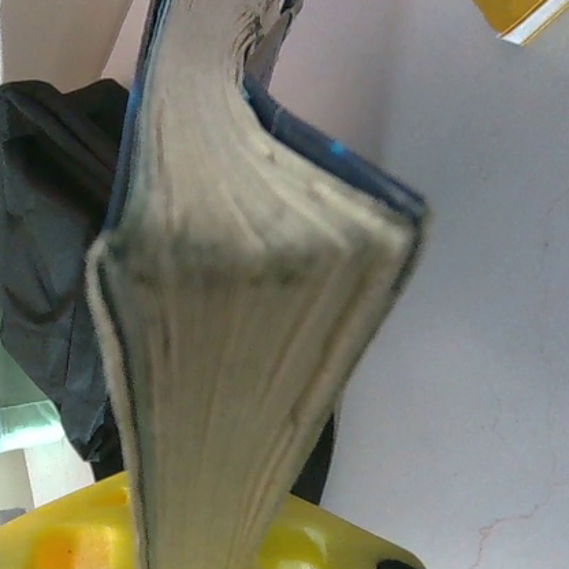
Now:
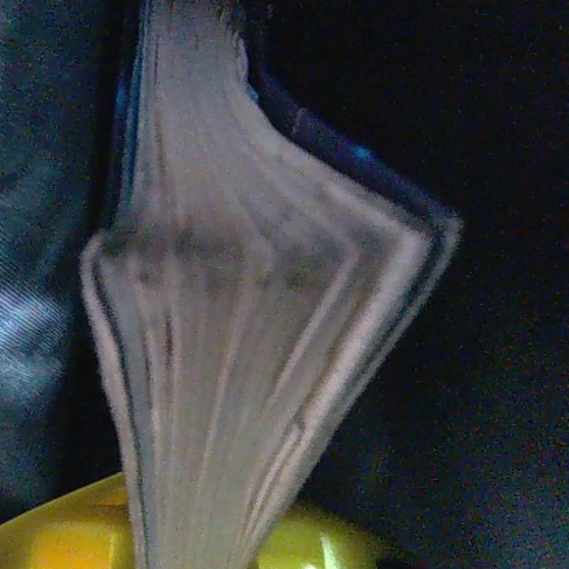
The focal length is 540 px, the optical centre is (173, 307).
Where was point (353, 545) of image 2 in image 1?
on the gripper
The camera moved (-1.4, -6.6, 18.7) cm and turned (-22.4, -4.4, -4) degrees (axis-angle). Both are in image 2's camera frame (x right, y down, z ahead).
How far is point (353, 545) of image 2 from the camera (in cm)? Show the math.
Match in image 1: it moves with the camera, so can't triangulate
Estimated depth ≈ 6.6 cm
